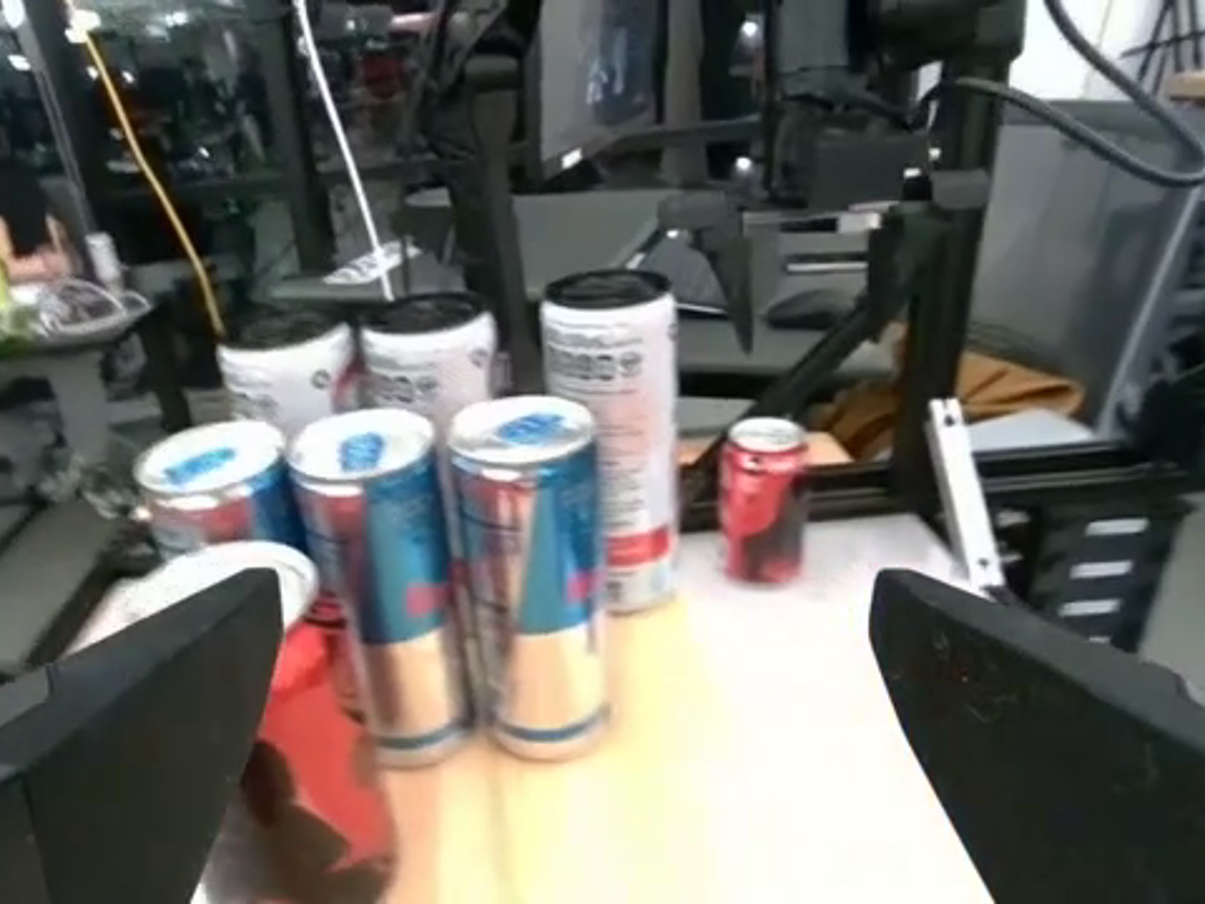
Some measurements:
If a divider is placed between the red can located at column 764, row 500 and the white can located at column 289, row 372, on which side of it in the image does the white can located at column 289, row 372 end up, left or right?
=> Left
In this photo, which way should my eyes move to go from the red can located at column 764, row 500 to the white can located at column 289, row 372, right or left?
=> Left
